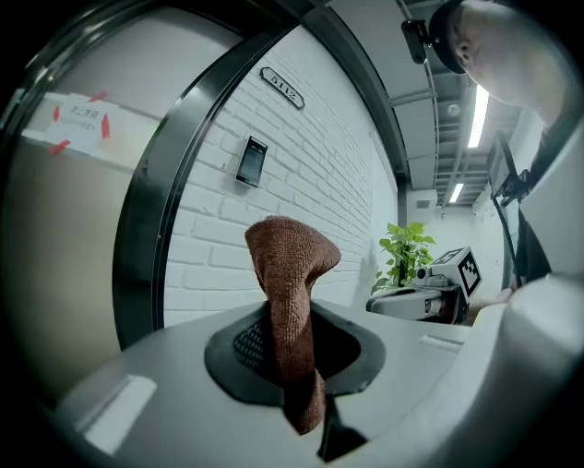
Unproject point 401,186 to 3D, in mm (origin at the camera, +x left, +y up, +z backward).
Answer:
(-2869, 1231, -2988)

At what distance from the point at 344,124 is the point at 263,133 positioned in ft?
2.783

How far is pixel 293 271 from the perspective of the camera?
8.1cm

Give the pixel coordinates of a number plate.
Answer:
(280, 87)

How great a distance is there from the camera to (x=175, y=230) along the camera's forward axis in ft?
0.891

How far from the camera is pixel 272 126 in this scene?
1.449 ft

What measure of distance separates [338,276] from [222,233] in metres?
0.705

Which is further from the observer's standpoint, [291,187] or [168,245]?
[291,187]

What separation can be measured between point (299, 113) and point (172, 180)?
24.37 inches

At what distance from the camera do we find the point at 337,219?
0.772 meters

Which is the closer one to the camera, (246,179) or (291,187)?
(246,179)

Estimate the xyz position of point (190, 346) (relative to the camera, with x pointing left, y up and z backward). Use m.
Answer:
(0.044, -0.049, -0.043)

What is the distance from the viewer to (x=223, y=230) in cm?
35.6

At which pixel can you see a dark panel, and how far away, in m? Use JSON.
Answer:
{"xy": [251, 161], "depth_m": 0.371}

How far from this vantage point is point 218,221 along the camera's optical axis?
13.53 inches

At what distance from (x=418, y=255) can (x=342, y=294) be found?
88.6cm

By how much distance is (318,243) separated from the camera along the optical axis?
3.86 inches

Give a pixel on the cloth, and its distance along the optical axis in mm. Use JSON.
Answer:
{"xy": [292, 275], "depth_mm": 80}

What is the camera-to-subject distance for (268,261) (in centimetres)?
8.7

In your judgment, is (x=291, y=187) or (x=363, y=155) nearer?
(x=291, y=187)
